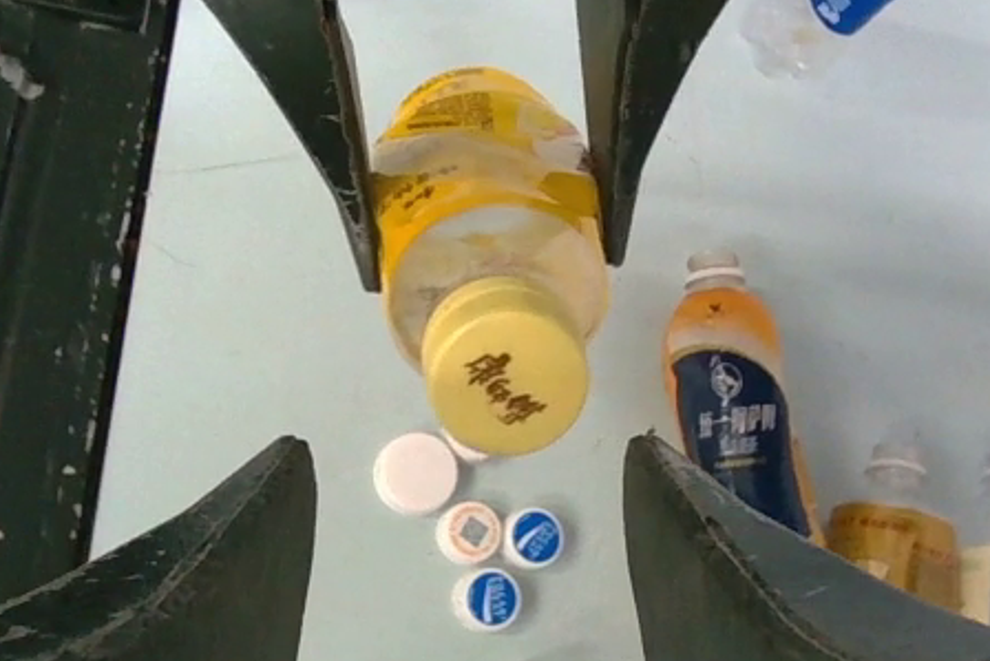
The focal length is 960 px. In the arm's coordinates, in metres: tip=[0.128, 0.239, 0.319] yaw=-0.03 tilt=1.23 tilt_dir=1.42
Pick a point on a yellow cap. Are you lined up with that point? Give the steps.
Yellow cap: at (504, 350)
Going straight down, the gripper lands at: (262, 594)
Offset right in the image ~ 0.010 m
Offset up in the image ~ 0.021 m
Image right, in the arm's axes = (cos(yaw), sin(yaw)) = (cos(-0.03), sin(-0.03)) = (1.000, -0.030)
Image up, in the arm's axes = (-sin(yaw), cos(yaw)) = (0.030, 1.000)
Move = offset right * image right + offset up * image up = 0.010 * (1.000, -0.030) + 0.021 * (0.030, 1.000) = (0.011, 0.021) m
Target = tip + move = (0.128, 0.239) + (0.011, 0.021) = (0.139, 0.260) m
Distance to move = sqrt(0.011**2 + 0.021**2) = 0.024 m
Lined up (within 0.02 m)? 0.024 >= 0.02, so no
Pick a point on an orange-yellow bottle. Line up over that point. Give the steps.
Orange-yellow bottle: at (725, 385)
Going straight down, the gripper lands at: (262, 594)
Offset right in the image ~ 0.214 m
Offset up in the image ~ 0.098 m
Image right, in the arm's axes = (cos(yaw), sin(yaw)) = (cos(-0.03), sin(-0.03)) = (1.000, -0.030)
Image up, in the arm's axes = (-sin(yaw), cos(yaw)) = (0.030, 1.000)
Move = offset right * image right + offset up * image up = 0.214 * (1.000, -0.030) + 0.098 * (0.030, 1.000) = (0.217, 0.092) m
Target = tip + move = (0.128, 0.239) + (0.217, 0.092) = (0.345, 0.331) m
Distance to move = sqrt(0.217**2 + 0.092**2) = 0.236 m
Already lined up (within 0.02 m)? 0.236 >= 0.02, so no
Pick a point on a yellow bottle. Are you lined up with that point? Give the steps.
Yellow bottle: at (491, 253)
Going straight down, the gripper lands at: (262, 594)
Offset right in the image ~ 0.016 m
Offset up in the image ~ 0.049 m
Image right, in the arm's axes = (cos(yaw), sin(yaw)) = (cos(-0.03), sin(-0.03)) = (1.000, -0.030)
Image up, in the arm's axes = (-sin(yaw), cos(yaw)) = (0.030, 1.000)
Move = offset right * image right + offset up * image up = 0.016 * (1.000, -0.030) + 0.049 * (0.030, 1.000) = (0.017, 0.049) m
Target = tip + move = (0.128, 0.239) + (0.017, 0.049) = (0.145, 0.288) m
Distance to move = sqrt(0.017**2 + 0.049**2) = 0.052 m
Lined up (within 0.02 m)? 0.052 >= 0.02, so no
